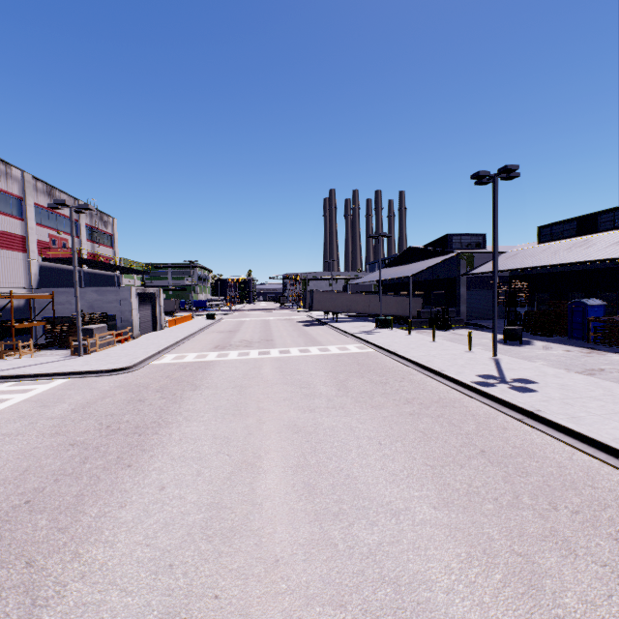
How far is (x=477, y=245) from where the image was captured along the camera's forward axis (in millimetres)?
38000

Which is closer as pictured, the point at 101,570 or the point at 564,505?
the point at 101,570

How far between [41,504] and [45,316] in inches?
1107

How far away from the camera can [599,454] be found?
23.7ft

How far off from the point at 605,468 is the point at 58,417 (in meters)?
15.6

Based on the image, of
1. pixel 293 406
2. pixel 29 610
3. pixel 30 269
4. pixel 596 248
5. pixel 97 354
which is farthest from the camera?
pixel 30 269

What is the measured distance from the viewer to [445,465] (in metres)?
7.05

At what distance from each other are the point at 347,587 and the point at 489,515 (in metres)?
2.94

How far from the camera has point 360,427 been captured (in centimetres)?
921

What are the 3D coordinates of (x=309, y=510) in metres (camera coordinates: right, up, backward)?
(0.01, -3.71, -5.72)

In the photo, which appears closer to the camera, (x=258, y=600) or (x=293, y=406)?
(x=258, y=600)

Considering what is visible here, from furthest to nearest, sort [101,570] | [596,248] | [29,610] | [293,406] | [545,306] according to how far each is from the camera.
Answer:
[545,306], [596,248], [293,406], [101,570], [29,610]

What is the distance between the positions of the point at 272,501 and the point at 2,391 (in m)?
15.4

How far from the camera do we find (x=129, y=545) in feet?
16.5

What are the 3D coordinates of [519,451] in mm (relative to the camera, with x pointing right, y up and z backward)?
(5159, -3475, -7590)

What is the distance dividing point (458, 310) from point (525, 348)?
15.2m

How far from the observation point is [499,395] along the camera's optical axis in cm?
1080

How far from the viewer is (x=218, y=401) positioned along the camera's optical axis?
11766mm

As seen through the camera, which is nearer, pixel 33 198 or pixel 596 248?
pixel 596 248

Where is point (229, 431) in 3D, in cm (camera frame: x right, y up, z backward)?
(-235, -361, -912)

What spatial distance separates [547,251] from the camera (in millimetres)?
27469

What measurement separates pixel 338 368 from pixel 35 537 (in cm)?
1295

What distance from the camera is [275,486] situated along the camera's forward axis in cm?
644
